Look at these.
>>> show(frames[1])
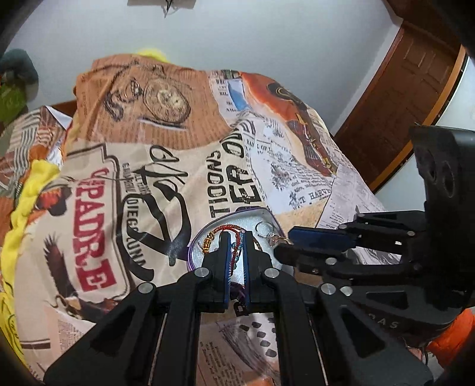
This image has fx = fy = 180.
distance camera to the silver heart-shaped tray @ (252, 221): 19cm
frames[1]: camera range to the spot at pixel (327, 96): 152cm
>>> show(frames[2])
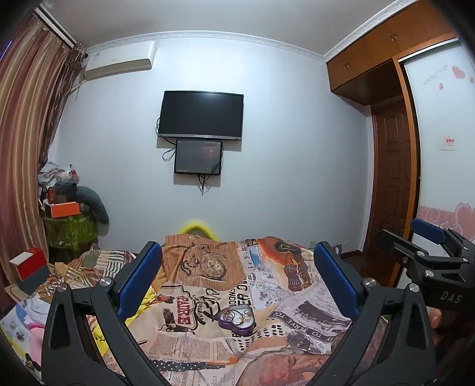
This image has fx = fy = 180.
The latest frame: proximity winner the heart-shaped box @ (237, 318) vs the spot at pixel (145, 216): the heart-shaped box @ (237, 318)
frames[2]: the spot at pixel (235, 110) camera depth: 149cm
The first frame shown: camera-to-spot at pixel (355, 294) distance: 7cm
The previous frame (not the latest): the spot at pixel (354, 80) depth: 139cm
